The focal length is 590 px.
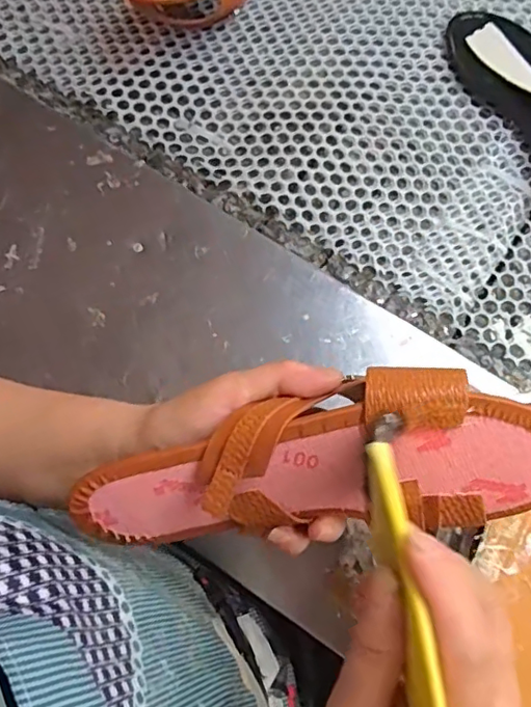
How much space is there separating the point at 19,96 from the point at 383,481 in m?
0.52

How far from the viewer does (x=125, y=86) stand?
58.6cm

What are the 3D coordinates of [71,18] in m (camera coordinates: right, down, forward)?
(-0.193, -0.341, 0.628)

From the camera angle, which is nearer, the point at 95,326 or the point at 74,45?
the point at 95,326

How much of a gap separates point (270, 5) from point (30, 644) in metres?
0.61

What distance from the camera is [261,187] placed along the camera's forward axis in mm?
536

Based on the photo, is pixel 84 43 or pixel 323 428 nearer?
pixel 323 428

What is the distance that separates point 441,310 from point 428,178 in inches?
5.18

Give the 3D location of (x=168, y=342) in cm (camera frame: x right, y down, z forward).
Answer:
(-7.6, -1.0, 49.9)

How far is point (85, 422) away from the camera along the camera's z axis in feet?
1.07

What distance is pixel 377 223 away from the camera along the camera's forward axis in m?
0.52

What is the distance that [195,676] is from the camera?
0.997ft

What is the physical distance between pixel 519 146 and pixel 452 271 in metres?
0.14

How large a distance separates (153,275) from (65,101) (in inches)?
8.66

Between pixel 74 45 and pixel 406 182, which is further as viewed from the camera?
pixel 74 45

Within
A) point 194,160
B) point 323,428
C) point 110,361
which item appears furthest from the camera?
point 194,160

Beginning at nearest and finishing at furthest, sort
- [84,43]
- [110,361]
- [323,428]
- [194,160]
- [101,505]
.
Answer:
1. [323,428]
2. [101,505]
3. [110,361]
4. [194,160]
5. [84,43]

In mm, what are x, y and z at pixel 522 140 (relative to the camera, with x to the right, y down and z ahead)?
(242, -200, 521)

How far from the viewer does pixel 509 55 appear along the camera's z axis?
0.54 meters

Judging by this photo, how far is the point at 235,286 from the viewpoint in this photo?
1.623ft

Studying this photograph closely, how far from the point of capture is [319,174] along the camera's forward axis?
535mm

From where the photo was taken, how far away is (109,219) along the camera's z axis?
1.736ft

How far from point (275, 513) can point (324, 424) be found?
5.9 centimetres
